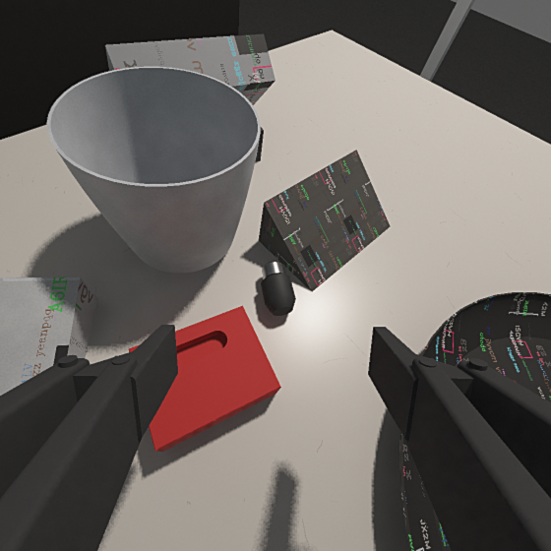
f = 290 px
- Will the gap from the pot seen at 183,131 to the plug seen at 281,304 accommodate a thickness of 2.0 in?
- No.
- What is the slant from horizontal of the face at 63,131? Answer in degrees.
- 87°.
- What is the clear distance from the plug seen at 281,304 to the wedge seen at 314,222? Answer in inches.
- 0.3 in.
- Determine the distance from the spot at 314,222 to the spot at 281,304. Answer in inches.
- 2.9 in.
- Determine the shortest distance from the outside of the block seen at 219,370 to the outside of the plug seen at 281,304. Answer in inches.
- 0.7 in.
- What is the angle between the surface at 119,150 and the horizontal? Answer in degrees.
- 82°.
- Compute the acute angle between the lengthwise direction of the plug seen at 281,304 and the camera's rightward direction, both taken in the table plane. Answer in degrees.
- 78°.
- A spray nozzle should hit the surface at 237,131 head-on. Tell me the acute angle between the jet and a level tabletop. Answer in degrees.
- 6°.
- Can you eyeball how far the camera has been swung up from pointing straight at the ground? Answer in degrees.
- 32°.
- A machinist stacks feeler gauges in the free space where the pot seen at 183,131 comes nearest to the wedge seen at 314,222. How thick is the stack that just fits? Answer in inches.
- 0.5 in.
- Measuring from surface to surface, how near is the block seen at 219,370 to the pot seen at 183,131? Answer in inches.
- 1.7 in.
